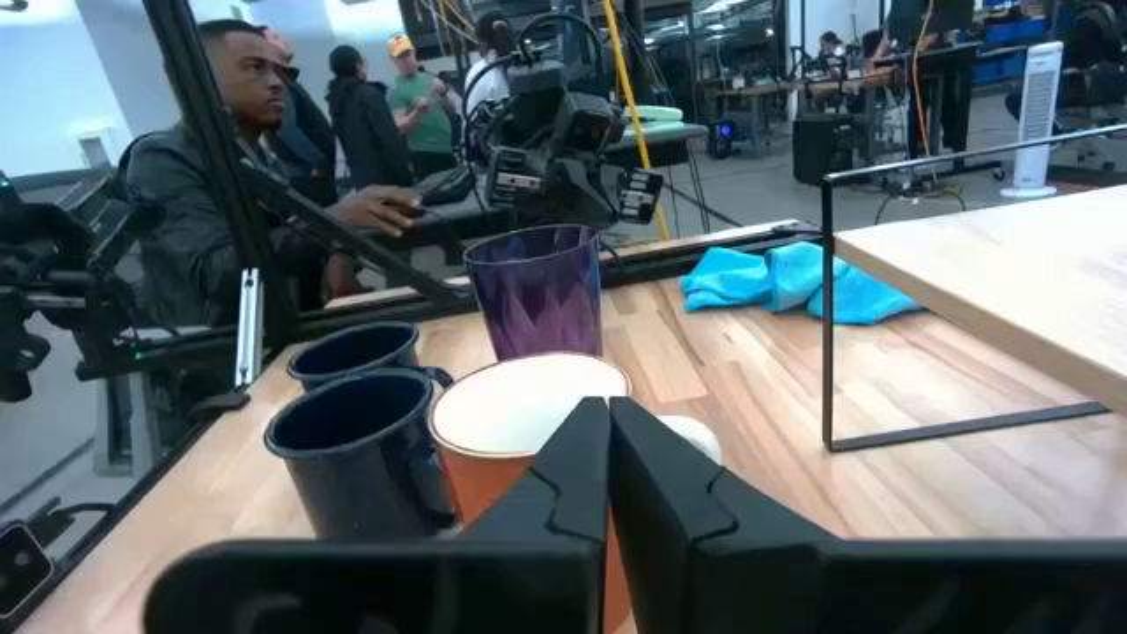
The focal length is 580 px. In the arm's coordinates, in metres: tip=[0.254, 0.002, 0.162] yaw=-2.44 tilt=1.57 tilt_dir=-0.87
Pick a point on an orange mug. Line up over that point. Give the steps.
Orange mug: pixel (520, 414)
Going straight down, the gripper lands: below the image
Offset right in the image: about -0.037 m
Offset up in the image: about 0.113 m
Image right, in the arm's axes = (cos(yaw), sin(yaw)) = (cos(-2.44), sin(-2.44)) = (-0.764, -0.645)
Image up, in the arm's axes = (-sin(yaw), cos(yaw)) = (0.645, -0.764)
Move = offset right * image right + offset up * image up = -0.037 * (-0.764, -0.645) + 0.113 * (0.645, -0.764) = (0.101, -0.062) m
New position = tip + move = (0.254, 0.002) + (0.101, -0.062) = (0.355, -0.060) m
Distance to move = sqrt(0.101^2 + (-0.062)^2) = 0.119 m
Already lined up (within 0.02 m)? 0.119 >= 0.02, so no
